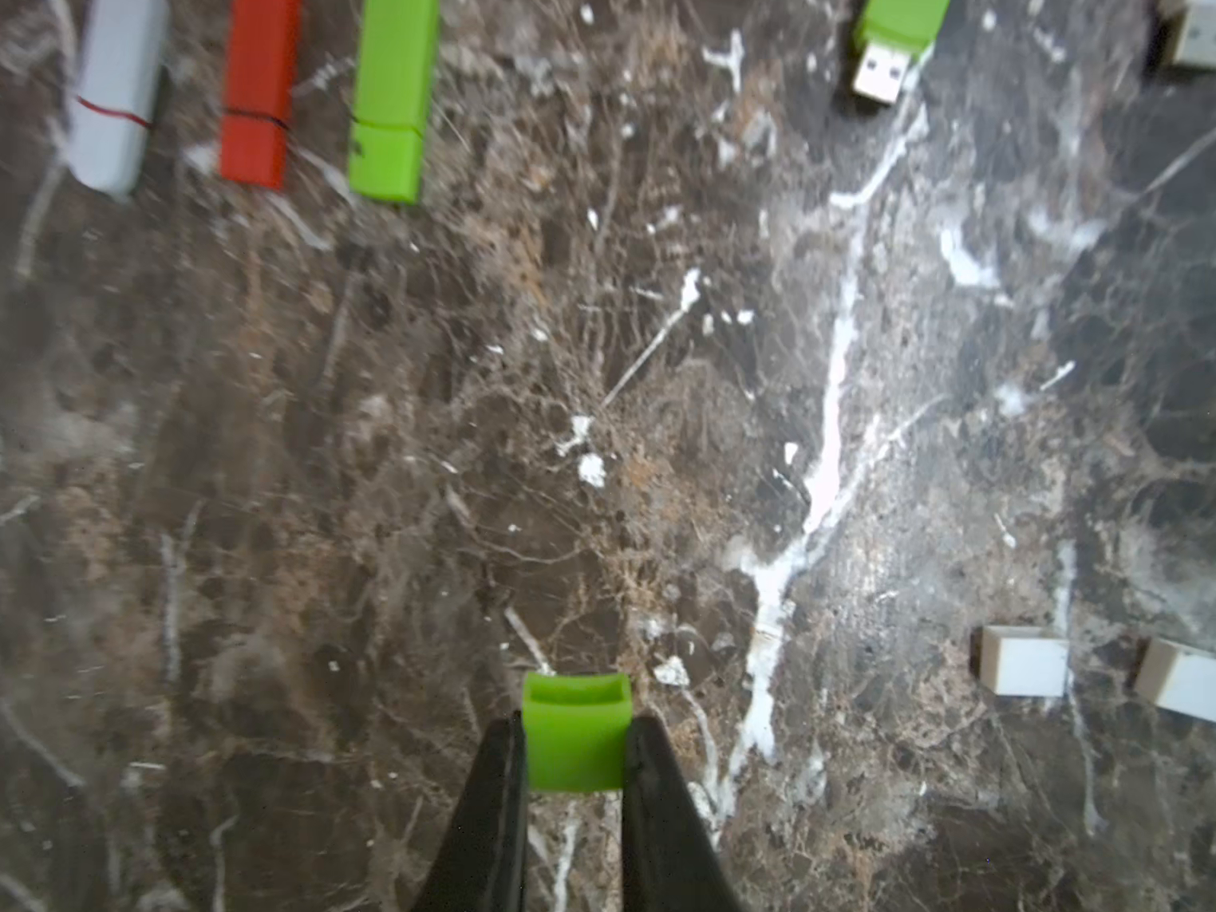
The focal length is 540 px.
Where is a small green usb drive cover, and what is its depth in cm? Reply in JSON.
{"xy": [400, 21], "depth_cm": 14.7}
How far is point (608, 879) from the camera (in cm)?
17.4
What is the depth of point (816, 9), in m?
0.144
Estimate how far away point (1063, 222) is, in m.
0.143
